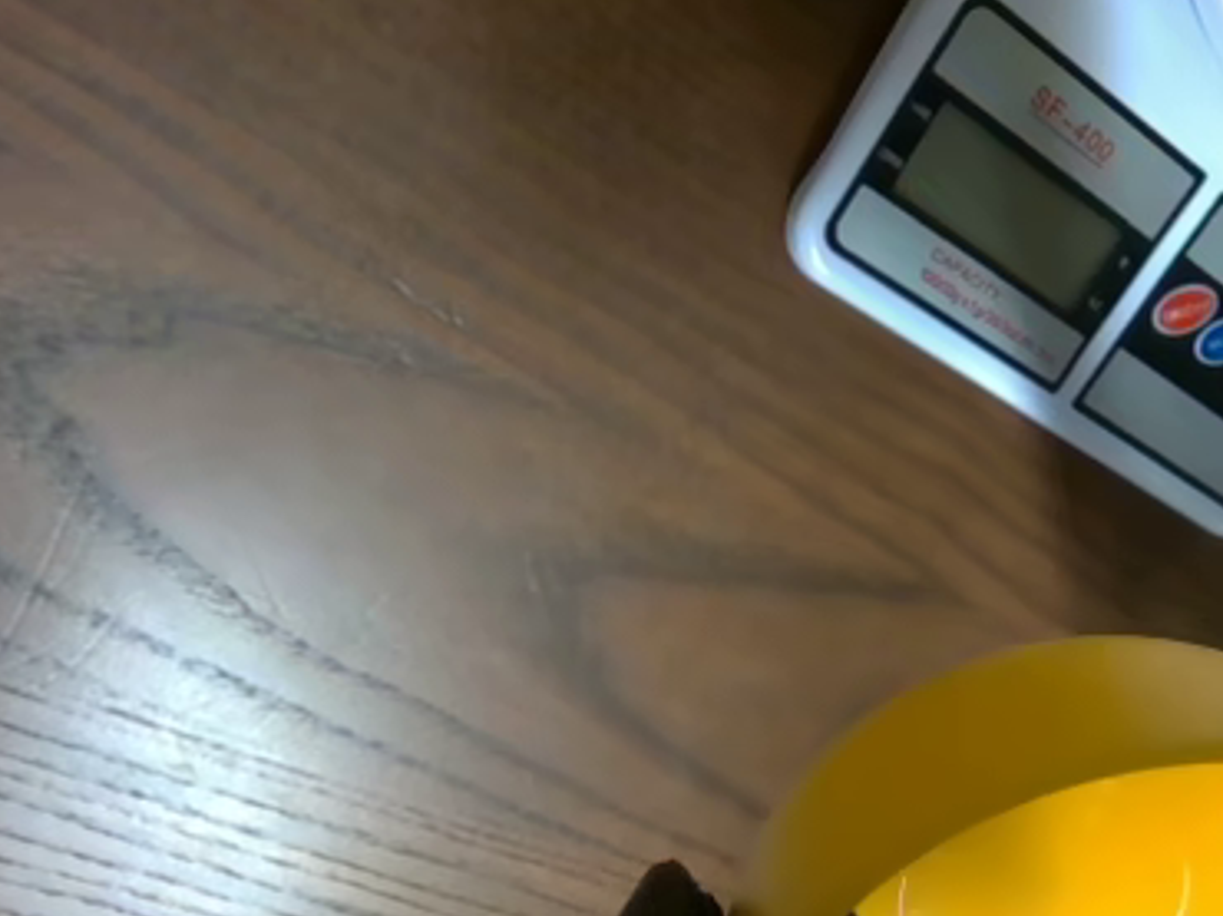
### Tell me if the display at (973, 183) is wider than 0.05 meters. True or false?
False

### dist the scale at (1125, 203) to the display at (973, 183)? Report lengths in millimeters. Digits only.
36

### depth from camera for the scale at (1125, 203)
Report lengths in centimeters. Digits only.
23

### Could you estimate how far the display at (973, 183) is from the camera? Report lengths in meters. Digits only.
0.22

